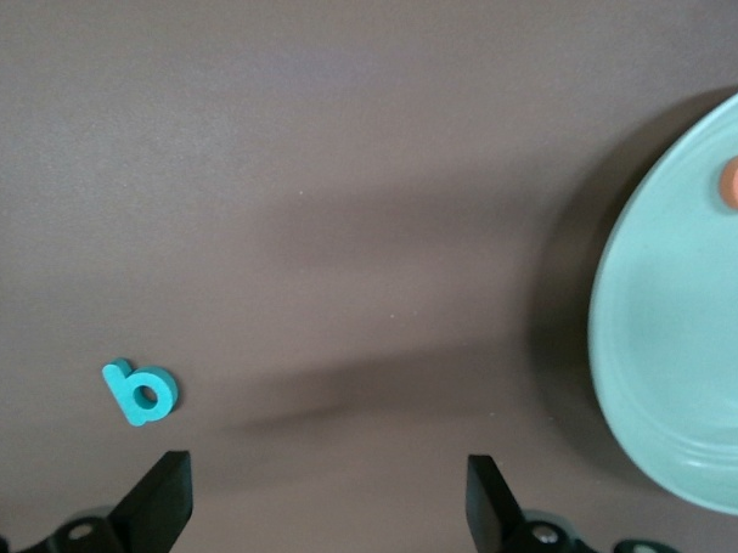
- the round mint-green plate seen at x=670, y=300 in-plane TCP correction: right: 14.8 centimeters and up: 5.1 centimeters
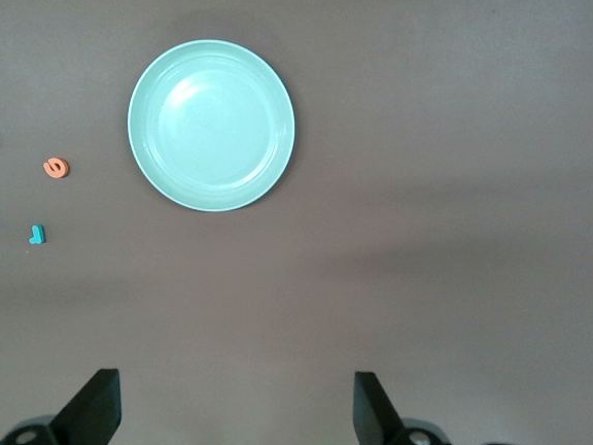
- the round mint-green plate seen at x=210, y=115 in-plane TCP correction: left: 5.6 centimeters and up: 16.8 centimeters
